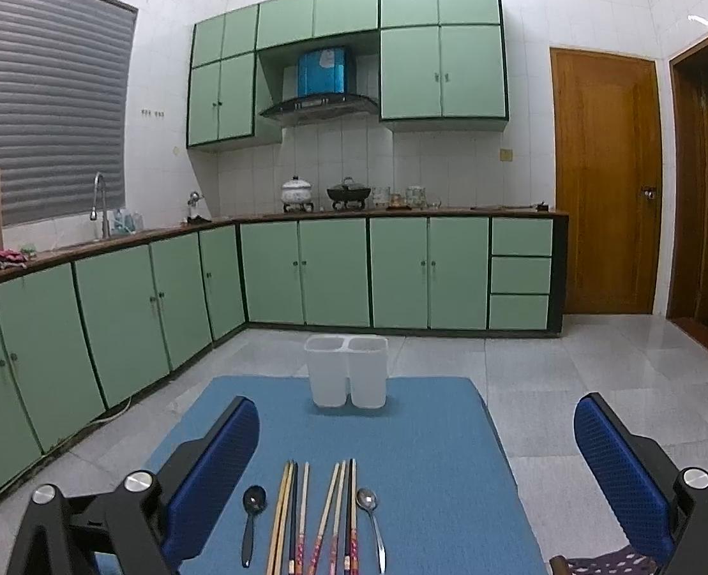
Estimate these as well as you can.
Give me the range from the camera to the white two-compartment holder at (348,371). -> approx. 0.71 meters
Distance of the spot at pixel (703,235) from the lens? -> approx. 2.03 meters
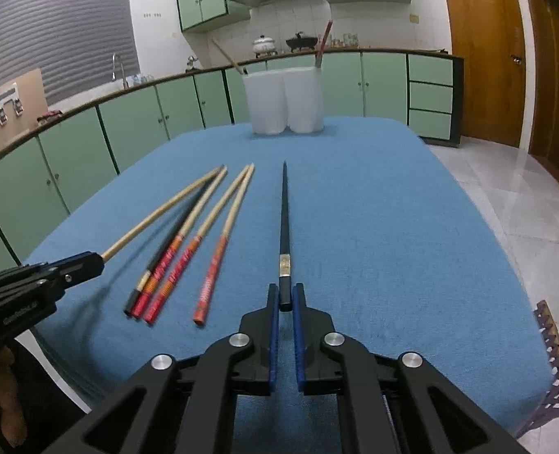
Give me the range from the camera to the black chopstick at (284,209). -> approx. 0.21 meters
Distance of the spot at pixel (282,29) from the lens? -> approx. 2.06 meters
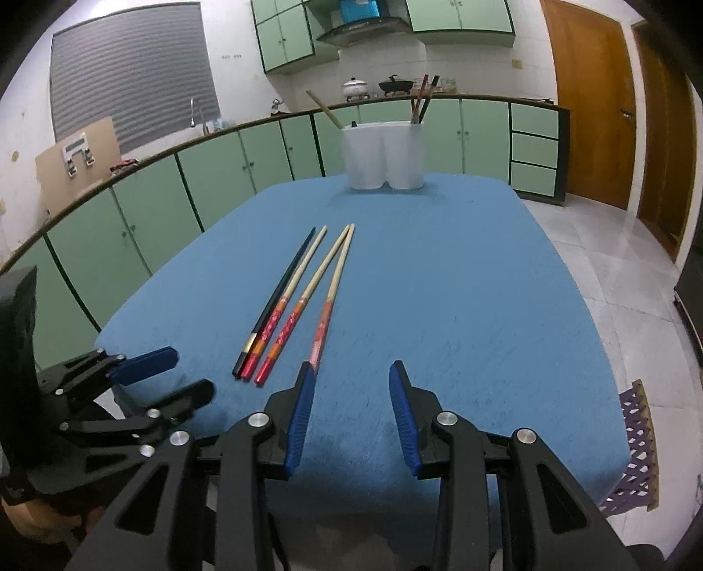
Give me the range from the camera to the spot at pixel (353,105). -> approx. 1.81 meters
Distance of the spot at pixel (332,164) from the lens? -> approx. 2.28 meters
